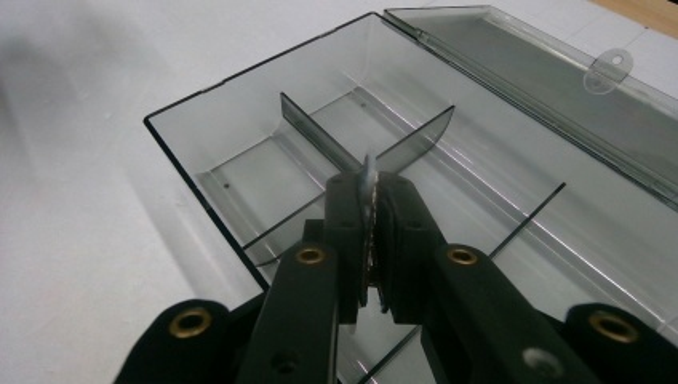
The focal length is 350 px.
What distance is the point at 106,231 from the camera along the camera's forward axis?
0.512 feet

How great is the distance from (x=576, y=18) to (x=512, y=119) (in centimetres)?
17.4

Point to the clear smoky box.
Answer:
(199,144)

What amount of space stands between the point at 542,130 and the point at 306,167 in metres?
0.10

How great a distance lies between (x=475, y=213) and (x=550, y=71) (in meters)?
0.13

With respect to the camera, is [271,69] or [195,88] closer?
[271,69]

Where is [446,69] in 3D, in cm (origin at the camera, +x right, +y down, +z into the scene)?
(4.9, -5.5, 15.8)

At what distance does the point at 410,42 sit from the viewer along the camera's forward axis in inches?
6.45

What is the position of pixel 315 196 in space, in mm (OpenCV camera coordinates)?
(-11, 2, 165)

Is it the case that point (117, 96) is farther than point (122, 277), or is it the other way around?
point (117, 96)

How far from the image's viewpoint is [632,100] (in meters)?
0.20

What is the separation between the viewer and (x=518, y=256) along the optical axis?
0.15 metres

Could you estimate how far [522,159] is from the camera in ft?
0.58

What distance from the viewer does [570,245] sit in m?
0.15

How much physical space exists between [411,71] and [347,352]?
0.445 ft

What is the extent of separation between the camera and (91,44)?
232 millimetres

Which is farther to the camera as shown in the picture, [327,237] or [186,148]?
[186,148]

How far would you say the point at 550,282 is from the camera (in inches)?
5.66
